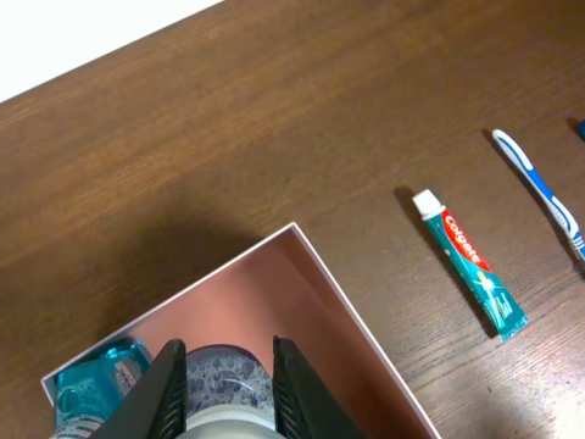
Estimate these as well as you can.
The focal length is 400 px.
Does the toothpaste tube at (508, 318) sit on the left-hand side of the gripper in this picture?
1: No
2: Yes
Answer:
1
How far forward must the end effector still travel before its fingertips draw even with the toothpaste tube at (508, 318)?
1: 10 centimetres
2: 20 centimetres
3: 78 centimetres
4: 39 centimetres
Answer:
2
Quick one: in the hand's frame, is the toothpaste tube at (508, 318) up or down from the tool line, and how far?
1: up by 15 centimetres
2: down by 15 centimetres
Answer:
2
